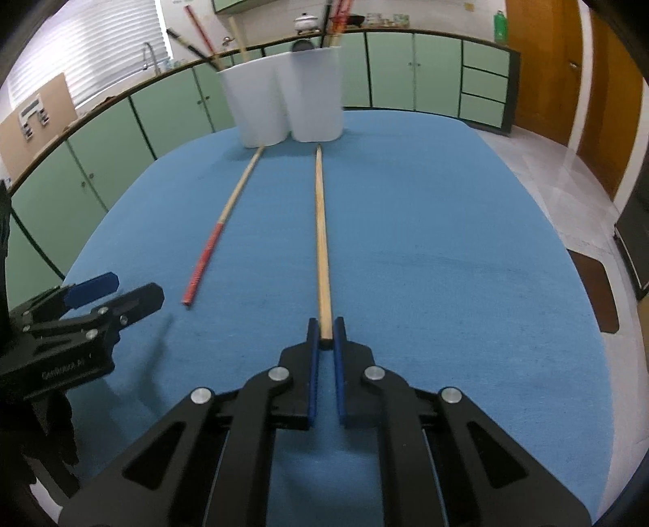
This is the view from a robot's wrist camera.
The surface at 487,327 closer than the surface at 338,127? Yes
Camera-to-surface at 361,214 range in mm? About 182 millimetres from the camera.
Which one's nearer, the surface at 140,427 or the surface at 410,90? It's the surface at 140,427.
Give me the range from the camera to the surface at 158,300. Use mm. That's 130 millimetres.
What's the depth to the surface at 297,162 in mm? The depth is 249 millimetres.
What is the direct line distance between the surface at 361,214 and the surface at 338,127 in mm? Around 160 millimetres, point to point.
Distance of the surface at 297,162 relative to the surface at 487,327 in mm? My estimate is 231 millimetres.
